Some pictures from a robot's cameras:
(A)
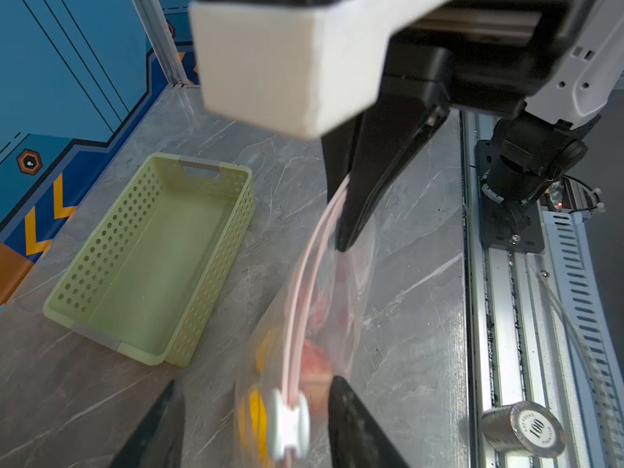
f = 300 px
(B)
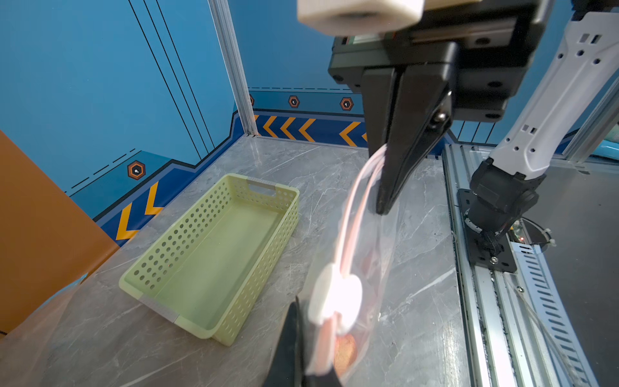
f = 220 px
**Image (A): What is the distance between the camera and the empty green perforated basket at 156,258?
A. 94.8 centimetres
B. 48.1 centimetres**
B.

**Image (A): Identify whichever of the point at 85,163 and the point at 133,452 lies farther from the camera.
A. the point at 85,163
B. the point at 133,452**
A.

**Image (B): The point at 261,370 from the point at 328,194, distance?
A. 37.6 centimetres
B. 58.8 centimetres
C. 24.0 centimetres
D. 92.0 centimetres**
A.

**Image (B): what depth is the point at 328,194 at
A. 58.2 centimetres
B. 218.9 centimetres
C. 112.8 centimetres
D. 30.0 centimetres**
A.

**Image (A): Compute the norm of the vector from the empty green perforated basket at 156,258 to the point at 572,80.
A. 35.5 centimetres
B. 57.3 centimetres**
B.

